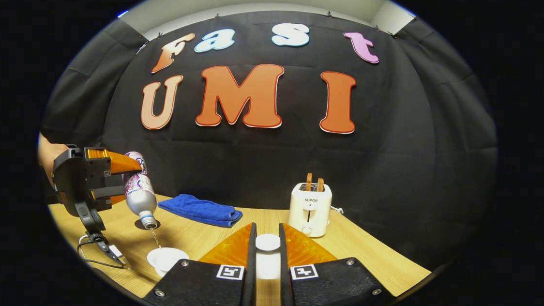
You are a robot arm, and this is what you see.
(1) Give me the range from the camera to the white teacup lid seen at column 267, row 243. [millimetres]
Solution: 107 mm
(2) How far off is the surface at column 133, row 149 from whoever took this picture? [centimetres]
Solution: 59.0 cm
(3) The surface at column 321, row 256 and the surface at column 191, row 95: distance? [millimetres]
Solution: 721 mm
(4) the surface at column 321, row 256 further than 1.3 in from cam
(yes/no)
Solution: yes
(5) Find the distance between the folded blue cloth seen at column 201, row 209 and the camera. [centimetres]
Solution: 50.0 cm
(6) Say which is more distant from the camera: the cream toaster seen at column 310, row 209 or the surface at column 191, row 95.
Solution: the surface at column 191, row 95
